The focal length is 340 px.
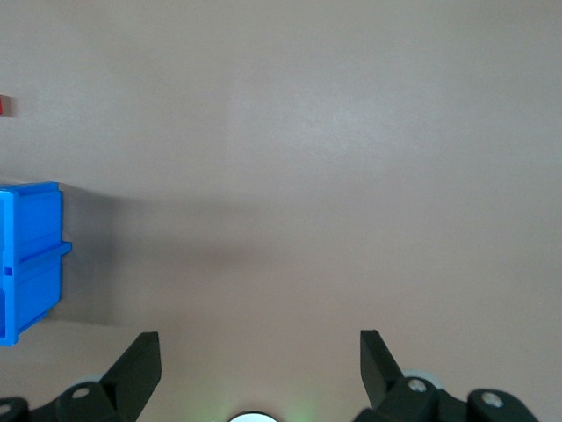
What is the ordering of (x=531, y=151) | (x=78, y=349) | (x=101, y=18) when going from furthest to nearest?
1. (x=78, y=349)
2. (x=531, y=151)
3. (x=101, y=18)

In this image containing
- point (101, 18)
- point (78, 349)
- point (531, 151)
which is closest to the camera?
point (101, 18)

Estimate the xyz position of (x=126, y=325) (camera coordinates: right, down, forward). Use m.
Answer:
(-0.320, 0.232, 0.691)

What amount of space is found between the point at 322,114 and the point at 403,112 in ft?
0.495

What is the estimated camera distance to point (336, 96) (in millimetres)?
624

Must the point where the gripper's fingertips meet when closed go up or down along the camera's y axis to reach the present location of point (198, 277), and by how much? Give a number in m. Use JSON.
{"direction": "down", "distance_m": 0.070}

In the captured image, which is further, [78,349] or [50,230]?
[78,349]

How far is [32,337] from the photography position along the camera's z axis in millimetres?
692

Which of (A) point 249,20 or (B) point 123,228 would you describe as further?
(B) point 123,228

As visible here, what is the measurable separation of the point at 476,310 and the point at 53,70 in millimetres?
942

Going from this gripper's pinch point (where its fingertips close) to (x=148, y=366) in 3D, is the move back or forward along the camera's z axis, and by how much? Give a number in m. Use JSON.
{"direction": "back", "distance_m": 0.027}

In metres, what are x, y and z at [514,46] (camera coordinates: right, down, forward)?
(0.421, -0.302, 0.613)

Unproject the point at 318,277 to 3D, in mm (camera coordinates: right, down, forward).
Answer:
(71, 130, 682)

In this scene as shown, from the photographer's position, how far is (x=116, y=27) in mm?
598

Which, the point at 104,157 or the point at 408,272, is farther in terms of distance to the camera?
the point at 408,272

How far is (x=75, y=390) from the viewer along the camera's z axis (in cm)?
10.3

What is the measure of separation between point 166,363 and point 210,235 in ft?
0.965

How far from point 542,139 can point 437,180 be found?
211 mm

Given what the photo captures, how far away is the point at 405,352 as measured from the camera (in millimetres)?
713

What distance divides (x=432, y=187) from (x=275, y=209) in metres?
0.307

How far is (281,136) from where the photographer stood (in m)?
0.635

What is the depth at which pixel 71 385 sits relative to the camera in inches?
27.99

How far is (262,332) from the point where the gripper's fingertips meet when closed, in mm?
569

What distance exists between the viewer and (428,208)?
66.2cm

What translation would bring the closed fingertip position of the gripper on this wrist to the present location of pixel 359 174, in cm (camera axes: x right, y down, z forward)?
(15.7, -13.2, 48.5)

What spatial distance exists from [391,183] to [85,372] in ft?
2.421

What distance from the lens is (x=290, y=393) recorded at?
28.50 inches
